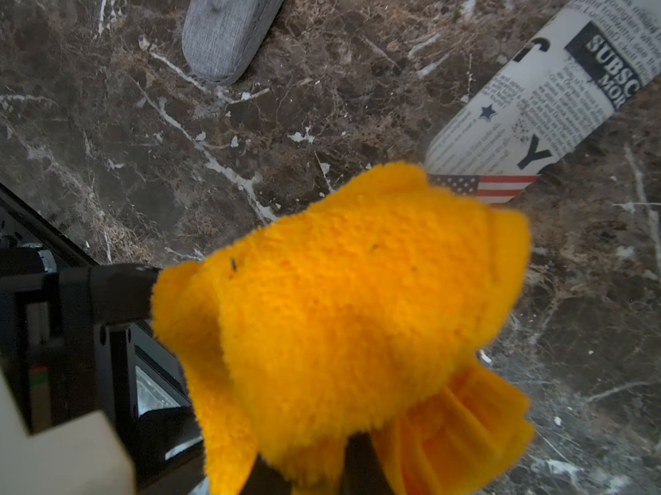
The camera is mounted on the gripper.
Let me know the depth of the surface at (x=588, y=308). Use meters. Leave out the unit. 0.192
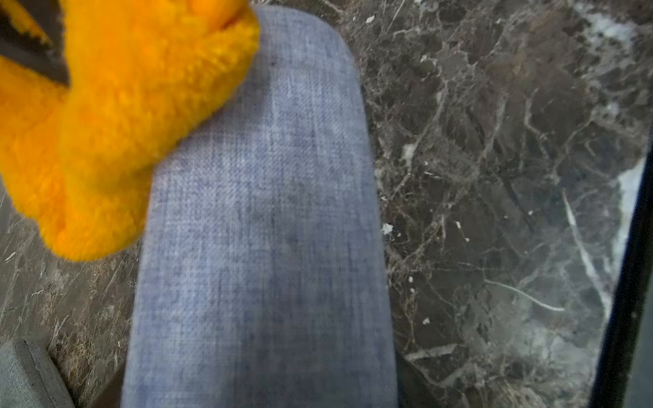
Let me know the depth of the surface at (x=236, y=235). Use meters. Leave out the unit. 0.073
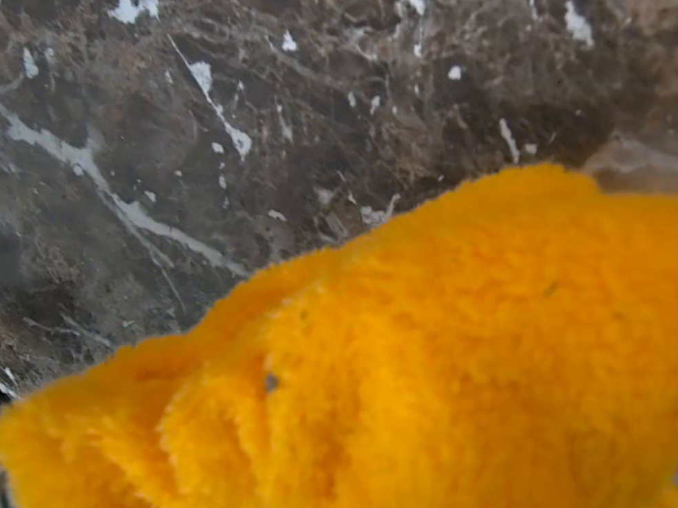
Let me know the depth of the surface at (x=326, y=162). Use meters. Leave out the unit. 0.145
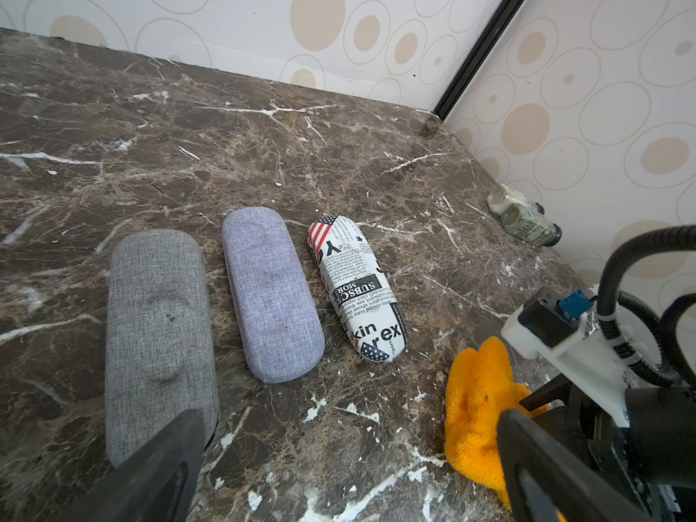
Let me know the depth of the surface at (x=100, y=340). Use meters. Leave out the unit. 0.205
